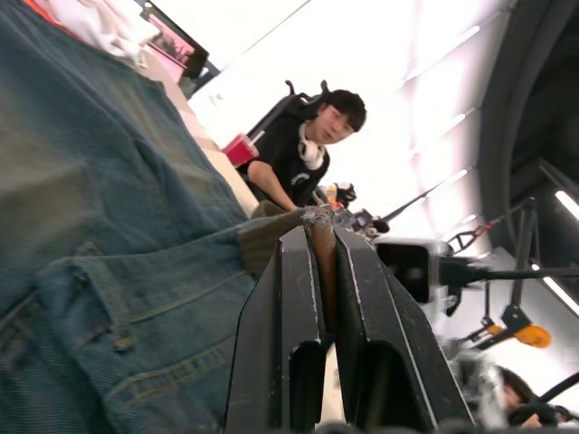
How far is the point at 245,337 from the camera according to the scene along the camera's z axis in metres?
0.064

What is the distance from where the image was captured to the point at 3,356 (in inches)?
4.92

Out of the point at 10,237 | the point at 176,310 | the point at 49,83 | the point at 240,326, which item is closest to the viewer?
the point at 240,326

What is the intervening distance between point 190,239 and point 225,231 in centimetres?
3.8

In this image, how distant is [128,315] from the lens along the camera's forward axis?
0.572 ft

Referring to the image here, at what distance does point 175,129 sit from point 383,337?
0.500 m

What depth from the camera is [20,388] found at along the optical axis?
123 mm

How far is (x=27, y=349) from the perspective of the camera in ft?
0.437

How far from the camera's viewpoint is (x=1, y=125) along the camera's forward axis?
20.0 cm

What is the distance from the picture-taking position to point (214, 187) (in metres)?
0.496

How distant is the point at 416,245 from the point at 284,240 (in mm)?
168

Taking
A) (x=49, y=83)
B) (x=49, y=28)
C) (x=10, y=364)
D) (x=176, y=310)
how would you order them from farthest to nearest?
(x=49, y=28) → (x=49, y=83) → (x=176, y=310) → (x=10, y=364)

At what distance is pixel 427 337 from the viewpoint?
0.064 metres

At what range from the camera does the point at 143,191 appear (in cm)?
29.4

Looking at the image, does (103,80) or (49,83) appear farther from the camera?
(103,80)

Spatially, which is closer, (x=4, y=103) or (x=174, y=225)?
(x=4, y=103)

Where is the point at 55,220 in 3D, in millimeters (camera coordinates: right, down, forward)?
(-128, 3, 192)

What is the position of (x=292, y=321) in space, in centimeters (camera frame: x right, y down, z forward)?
(0.0, 1.9, 6.3)

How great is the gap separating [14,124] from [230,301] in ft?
0.582

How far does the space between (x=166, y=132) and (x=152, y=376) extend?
367mm

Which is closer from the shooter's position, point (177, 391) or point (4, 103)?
point (177, 391)

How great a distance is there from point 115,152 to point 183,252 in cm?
10.1

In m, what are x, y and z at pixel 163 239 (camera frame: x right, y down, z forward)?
(-0.100, 0.019, 0.280)
